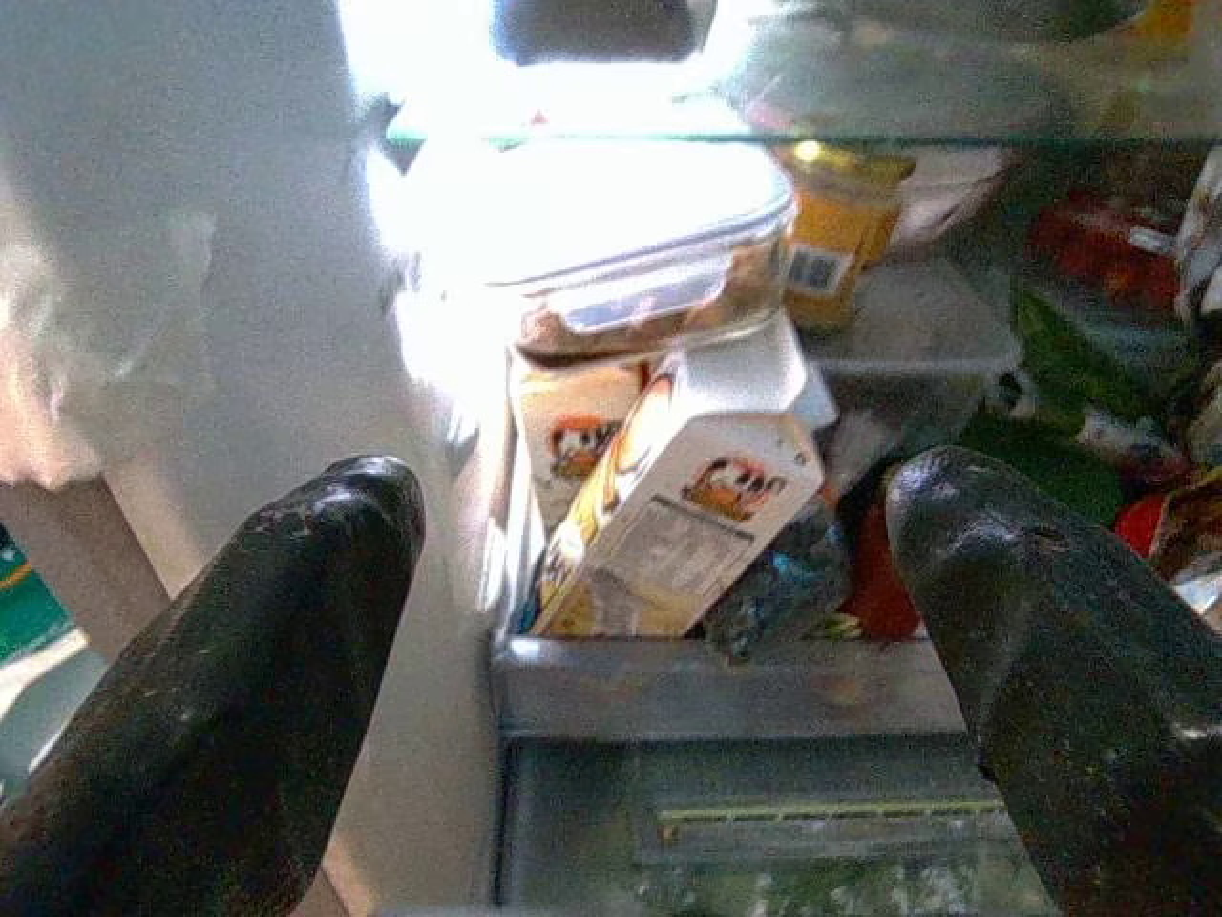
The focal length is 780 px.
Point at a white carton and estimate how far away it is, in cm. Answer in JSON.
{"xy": [711, 463], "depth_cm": 31.9}
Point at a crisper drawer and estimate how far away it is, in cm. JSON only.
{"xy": [558, 688], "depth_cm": 40.7}
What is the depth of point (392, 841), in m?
0.263
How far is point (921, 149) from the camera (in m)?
0.367
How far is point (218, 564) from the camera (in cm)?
7.1
